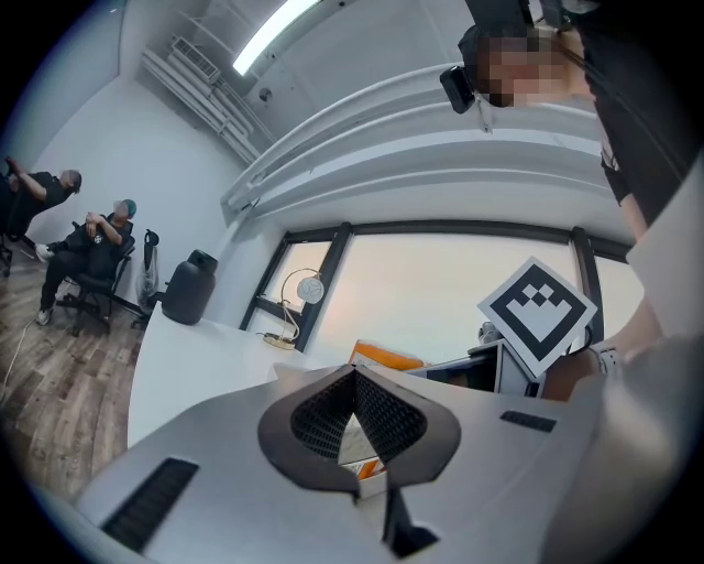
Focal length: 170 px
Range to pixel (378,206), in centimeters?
107.9
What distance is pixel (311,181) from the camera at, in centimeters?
132.5
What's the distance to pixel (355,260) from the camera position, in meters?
1.288
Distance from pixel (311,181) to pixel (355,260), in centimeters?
82.8
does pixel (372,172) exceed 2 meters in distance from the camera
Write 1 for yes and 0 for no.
0
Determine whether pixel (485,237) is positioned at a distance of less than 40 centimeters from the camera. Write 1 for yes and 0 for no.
0
